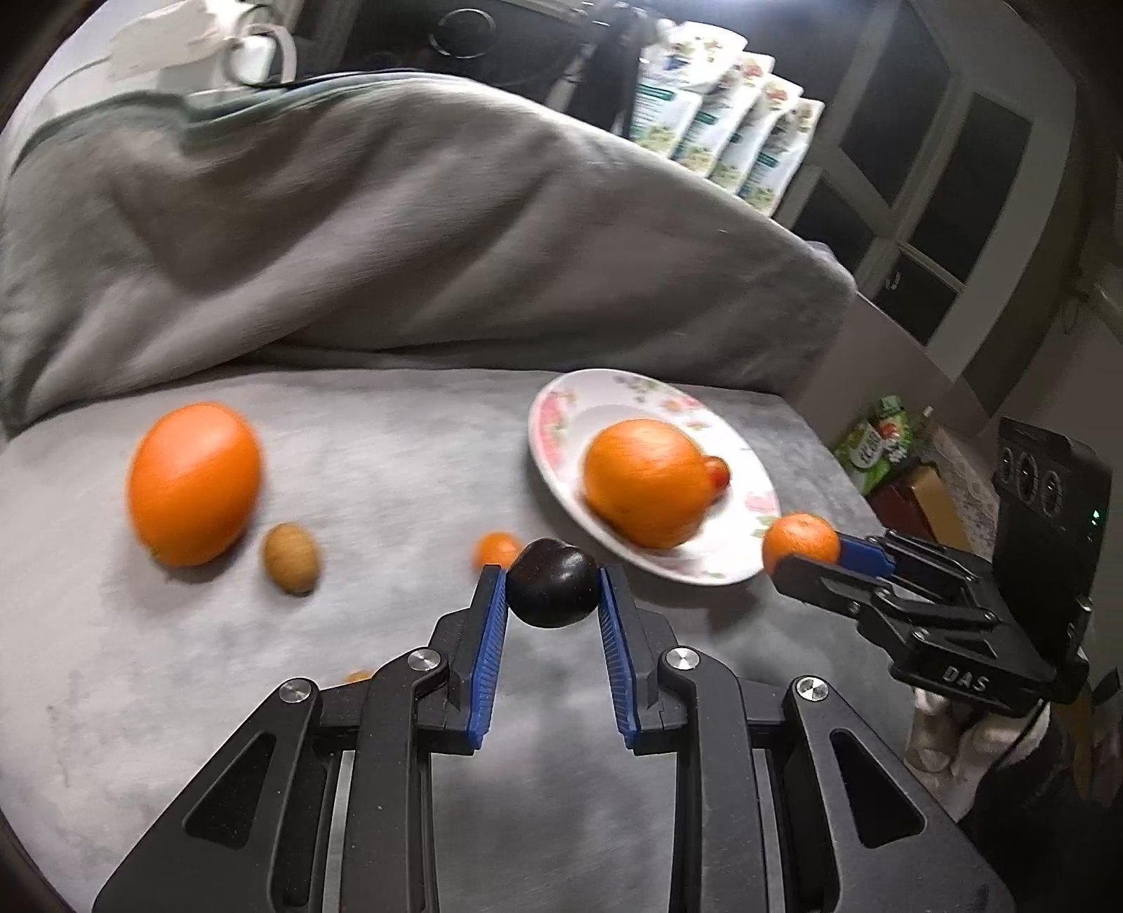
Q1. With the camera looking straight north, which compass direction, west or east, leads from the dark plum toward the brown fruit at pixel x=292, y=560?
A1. west

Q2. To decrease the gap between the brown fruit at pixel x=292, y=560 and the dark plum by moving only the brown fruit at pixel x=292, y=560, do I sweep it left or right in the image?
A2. right

